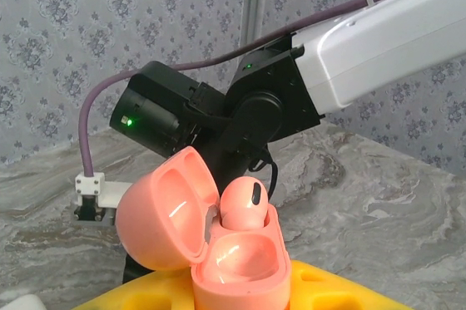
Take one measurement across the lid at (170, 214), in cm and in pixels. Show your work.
Actual size ≈ 2.1 cm
Edge pixels: (144, 176), (202, 259)
Size in pixels = √((202 - 144)² + (259 - 176)²) = 101 px
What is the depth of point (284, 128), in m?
0.248
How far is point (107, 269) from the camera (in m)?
0.392
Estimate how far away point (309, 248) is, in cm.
45.0
